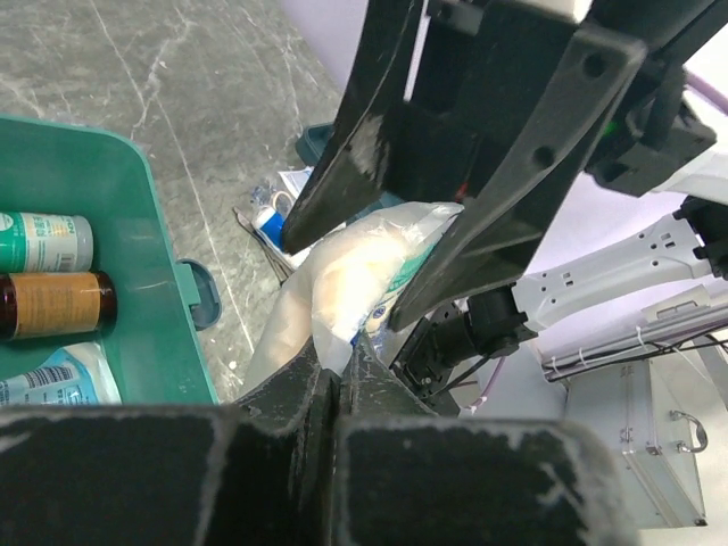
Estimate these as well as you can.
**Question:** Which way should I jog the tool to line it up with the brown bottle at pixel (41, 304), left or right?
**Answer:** Left

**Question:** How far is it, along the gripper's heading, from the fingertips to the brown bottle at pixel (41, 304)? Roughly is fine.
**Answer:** Approximately 8 cm

